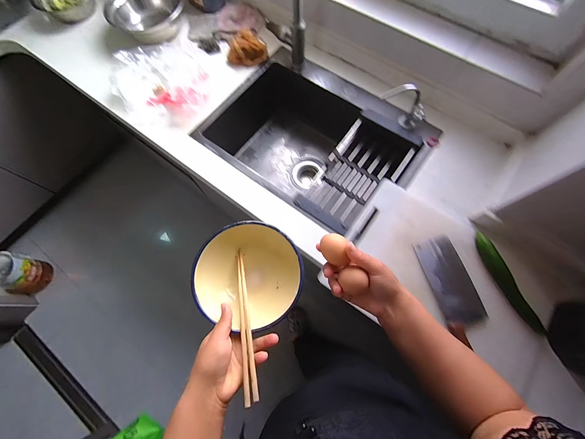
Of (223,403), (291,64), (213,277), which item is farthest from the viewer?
(291,64)

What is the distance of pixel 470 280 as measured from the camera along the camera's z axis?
594mm

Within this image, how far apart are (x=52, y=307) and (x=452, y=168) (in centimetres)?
195.6

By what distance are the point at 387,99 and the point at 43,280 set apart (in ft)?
6.214

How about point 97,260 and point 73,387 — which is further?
point 97,260

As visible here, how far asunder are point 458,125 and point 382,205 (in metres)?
0.381

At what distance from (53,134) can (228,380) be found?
5.485 ft

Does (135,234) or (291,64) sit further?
(135,234)

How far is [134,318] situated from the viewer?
1.448 m

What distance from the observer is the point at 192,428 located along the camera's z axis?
304mm

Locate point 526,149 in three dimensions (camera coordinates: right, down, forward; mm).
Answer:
(624, -186, 683)

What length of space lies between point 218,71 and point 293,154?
1.270 ft

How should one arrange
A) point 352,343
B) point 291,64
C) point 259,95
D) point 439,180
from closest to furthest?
point 439,180 < point 291,64 < point 259,95 < point 352,343

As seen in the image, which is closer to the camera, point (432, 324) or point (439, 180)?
point (432, 324)

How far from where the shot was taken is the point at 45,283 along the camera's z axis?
4.644ft

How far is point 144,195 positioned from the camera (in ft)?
5.409

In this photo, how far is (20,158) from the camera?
1.254m

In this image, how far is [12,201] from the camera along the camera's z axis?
1.322 m

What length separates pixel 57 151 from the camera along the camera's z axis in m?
1.384

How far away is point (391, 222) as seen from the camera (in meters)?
0.643

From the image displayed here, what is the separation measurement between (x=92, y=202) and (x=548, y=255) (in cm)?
199.3

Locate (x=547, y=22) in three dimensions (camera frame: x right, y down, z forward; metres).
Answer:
(0.594, -0.460, 0.597)

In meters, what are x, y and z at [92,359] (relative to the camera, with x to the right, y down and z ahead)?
(-1.037, 0.723, 1.332)
